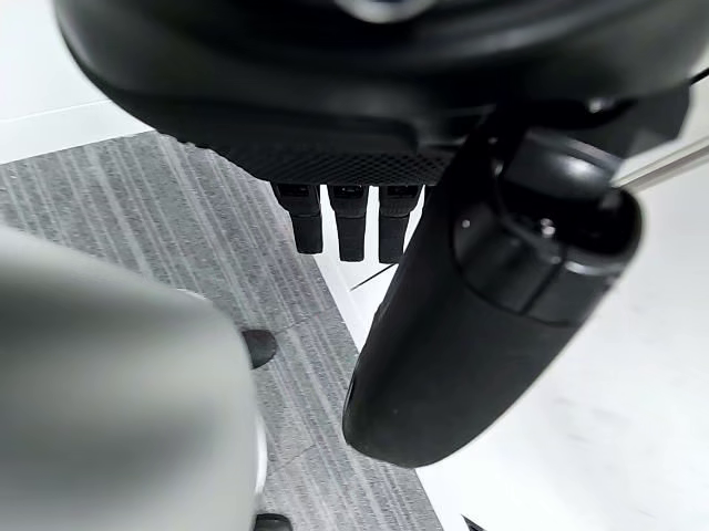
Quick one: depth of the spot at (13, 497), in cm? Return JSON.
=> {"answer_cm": 6.6}
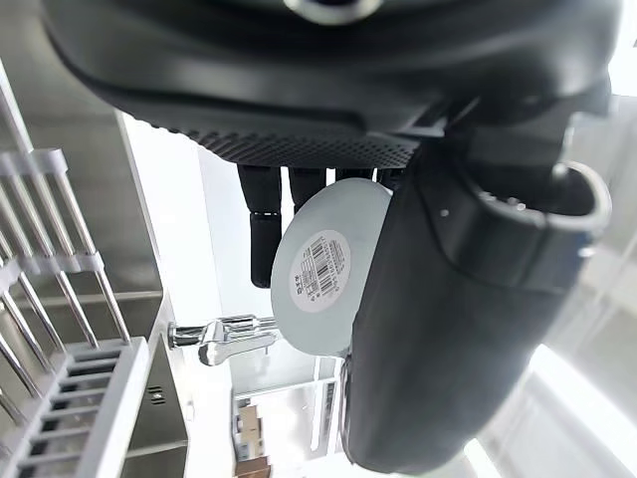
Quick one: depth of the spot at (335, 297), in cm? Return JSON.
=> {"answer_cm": 9.9}
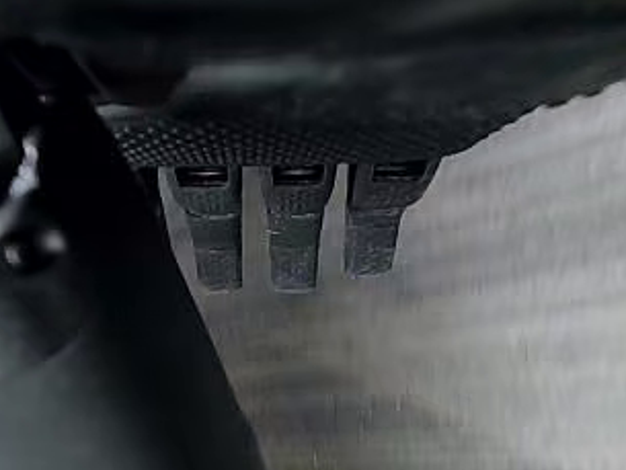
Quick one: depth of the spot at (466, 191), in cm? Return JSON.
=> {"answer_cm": 66.7}
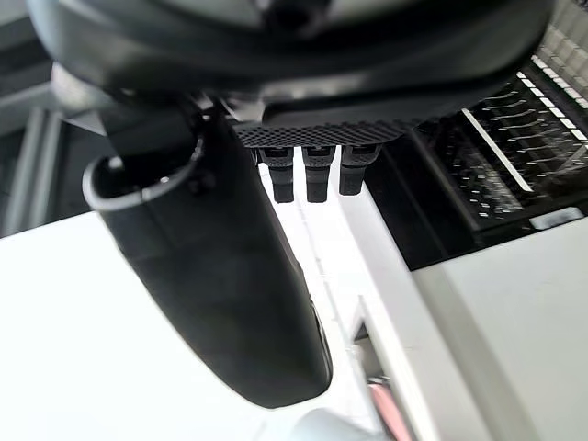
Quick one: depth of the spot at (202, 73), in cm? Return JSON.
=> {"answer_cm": 4.4}
